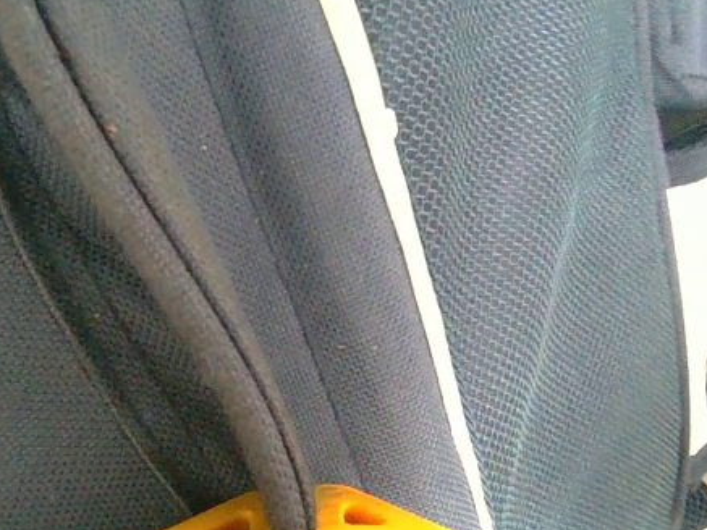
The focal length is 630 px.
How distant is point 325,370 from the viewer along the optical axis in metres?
0.100

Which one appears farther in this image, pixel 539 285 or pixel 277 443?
pixel 539 285

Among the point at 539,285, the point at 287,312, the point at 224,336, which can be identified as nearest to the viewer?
the point at 224,336

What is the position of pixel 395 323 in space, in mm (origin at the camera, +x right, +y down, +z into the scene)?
(7, 9, 102)

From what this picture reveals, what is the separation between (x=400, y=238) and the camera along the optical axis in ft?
0.333

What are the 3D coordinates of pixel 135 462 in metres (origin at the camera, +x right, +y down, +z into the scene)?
(-0.033, 0.030, 0.091)

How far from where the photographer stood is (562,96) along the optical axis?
119mm

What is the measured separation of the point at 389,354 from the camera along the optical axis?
0.102m

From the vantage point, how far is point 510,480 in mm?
127

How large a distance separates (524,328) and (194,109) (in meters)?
0.072

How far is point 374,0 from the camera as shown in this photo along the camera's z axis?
9.2 centimetres

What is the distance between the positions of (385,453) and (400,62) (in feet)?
0.207

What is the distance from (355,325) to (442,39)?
0.046 m

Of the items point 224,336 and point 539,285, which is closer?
point 224,336

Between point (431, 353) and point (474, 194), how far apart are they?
0.028 m

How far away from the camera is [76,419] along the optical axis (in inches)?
3.46

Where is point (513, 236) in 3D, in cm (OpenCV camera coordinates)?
(2.8, -0.5, 11.5)

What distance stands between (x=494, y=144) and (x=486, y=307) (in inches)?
1.11

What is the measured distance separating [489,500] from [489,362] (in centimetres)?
2.9

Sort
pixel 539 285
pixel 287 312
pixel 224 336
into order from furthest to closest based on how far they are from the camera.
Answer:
pixel 539 285 > pixel 287 312 > pixel 224 336

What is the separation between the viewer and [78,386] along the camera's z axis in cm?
8.8

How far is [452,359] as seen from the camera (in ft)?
0.367

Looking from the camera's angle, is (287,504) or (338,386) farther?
(338,386)
